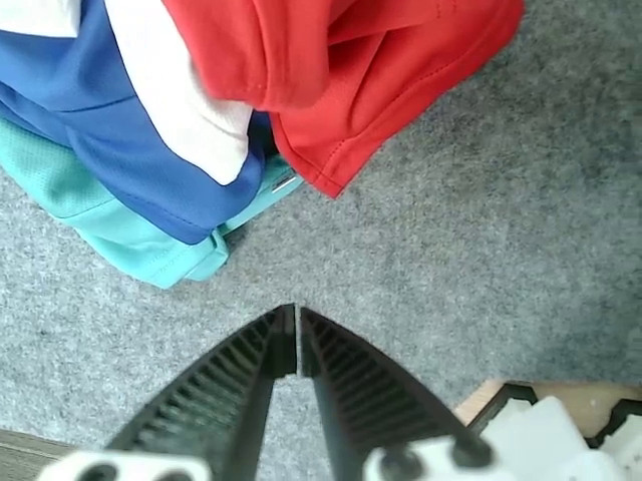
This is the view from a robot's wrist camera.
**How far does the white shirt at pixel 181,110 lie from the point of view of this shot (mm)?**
Its depth is about 147 mm.

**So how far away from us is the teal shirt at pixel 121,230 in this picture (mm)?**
The camera is 220 mm from the teal shirt at pixel 121,230.

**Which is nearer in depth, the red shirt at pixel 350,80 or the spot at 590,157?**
The red shirt at pixel 350,80, by the look of it.

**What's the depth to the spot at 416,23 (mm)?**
Looks like 167 mm.

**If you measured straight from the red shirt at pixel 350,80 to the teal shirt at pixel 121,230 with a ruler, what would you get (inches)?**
They're about 5.1 in apart.

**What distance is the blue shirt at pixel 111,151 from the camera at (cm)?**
I'd estimate 18.5 cm.

